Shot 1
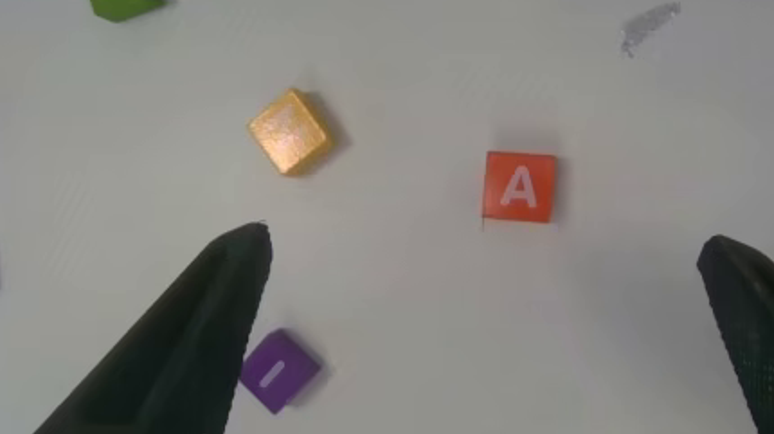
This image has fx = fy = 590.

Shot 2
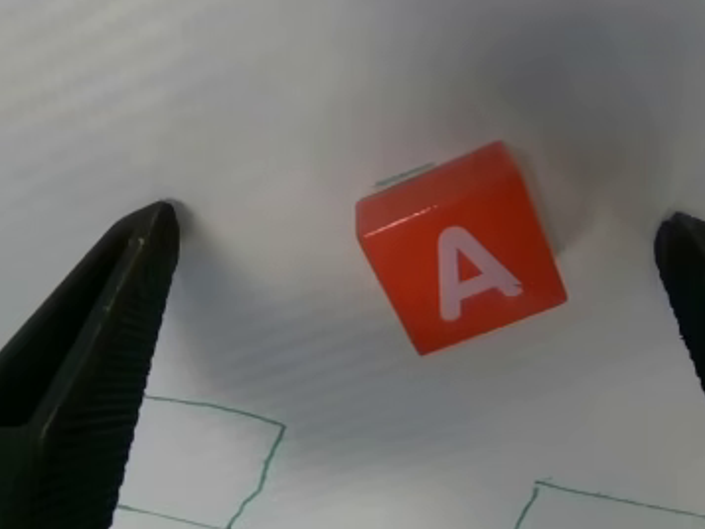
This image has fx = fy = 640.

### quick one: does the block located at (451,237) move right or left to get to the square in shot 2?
left

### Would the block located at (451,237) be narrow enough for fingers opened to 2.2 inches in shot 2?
yes

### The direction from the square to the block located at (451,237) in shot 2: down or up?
up

